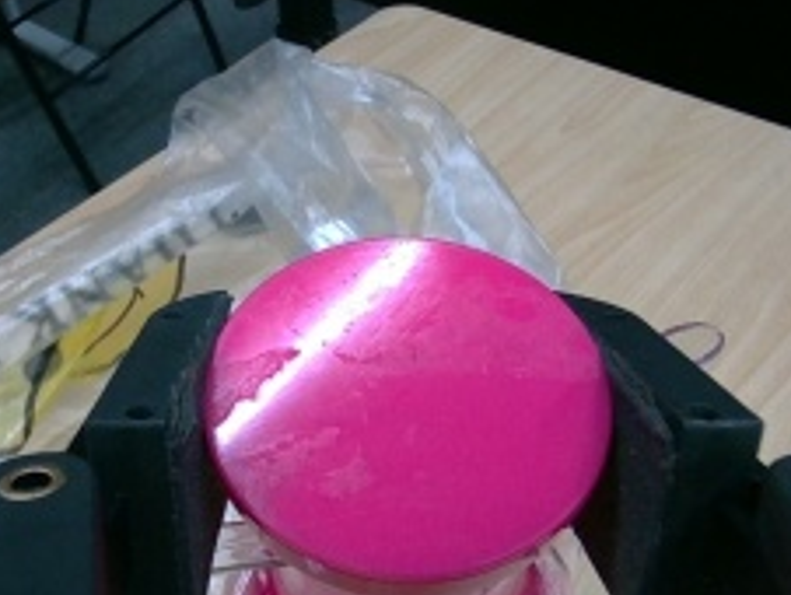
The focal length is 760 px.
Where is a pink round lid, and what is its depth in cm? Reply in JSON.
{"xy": [404, 400], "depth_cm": 8.5}
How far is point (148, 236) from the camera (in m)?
0.307
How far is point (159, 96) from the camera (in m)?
1.649
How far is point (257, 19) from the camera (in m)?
1.815
